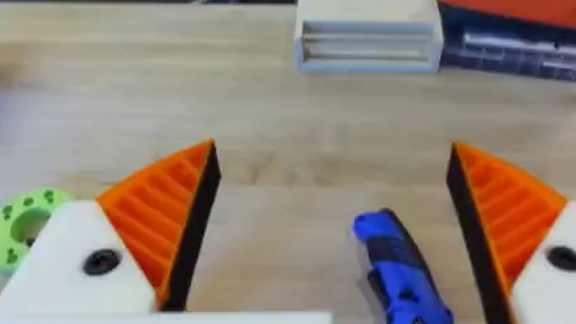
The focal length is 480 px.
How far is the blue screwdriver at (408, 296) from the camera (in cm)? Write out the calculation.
Actual span ≈ 4.6 cm
Edges: (385, 308), (433, 284)
Span in pixels = sqrt((433 - 385)^2 + (308 - 284)^2) = 54 px
Depth = focal length * actual span / span in pixels = 480 * 4.6 / 54 = 40.9 cm
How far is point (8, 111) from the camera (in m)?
0.587
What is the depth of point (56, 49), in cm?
65.7
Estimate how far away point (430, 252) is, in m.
0.469
